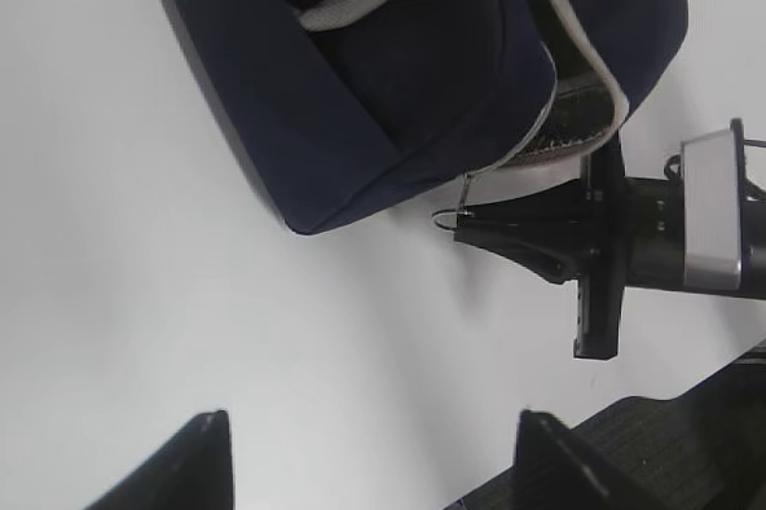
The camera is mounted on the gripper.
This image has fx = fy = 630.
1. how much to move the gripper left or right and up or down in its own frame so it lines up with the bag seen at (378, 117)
right 0.9 centimetres, then up 4.1 centimetres
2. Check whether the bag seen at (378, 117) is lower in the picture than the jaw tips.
no
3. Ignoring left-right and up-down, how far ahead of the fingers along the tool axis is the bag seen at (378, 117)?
20.7 centimetres
